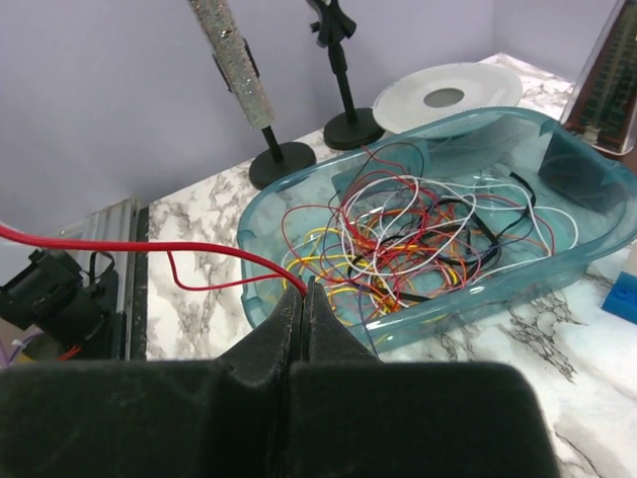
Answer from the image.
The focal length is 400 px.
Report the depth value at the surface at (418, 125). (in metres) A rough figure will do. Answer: 0.52 metres
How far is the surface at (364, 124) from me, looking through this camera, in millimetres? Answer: 659 millimetres
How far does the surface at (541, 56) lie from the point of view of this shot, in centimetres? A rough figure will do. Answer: 66 centimetres
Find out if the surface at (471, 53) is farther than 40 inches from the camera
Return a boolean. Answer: false
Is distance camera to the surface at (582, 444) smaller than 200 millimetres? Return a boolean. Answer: false
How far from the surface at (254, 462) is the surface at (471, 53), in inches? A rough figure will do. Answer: 34 inches
